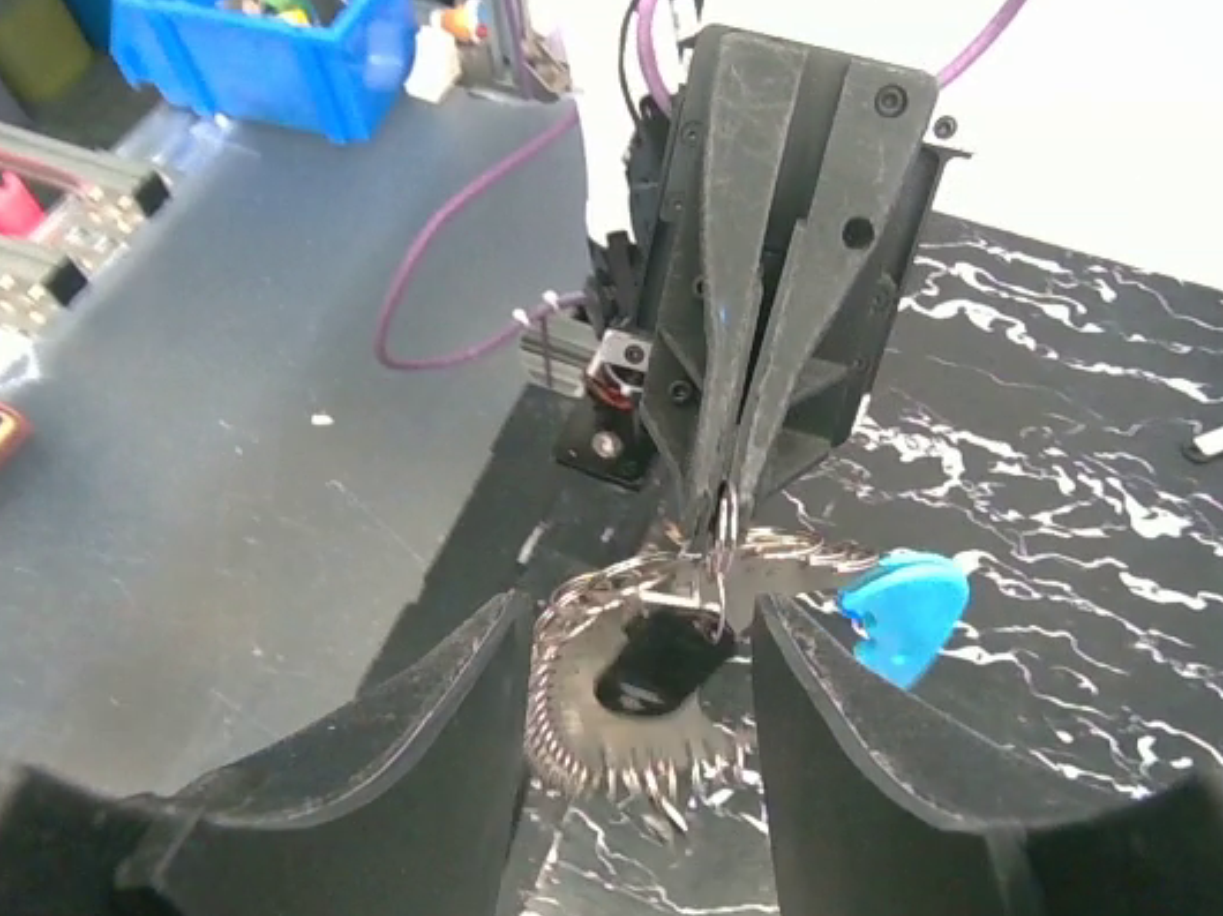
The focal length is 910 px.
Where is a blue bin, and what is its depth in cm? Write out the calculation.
Pixel: (215, 61)
Endpoints: (111, 39), (414, 39)
Size in pixels = 414 - 111 = 303 px
Physical size ≈ 25.6 cm
Distance from the camera = focal length · physical size / size in pixels = 910 · 25.6 / 303 = 76.9 cm
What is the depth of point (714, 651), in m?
0.201
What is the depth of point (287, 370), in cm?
68.3
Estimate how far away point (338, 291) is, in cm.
72.1
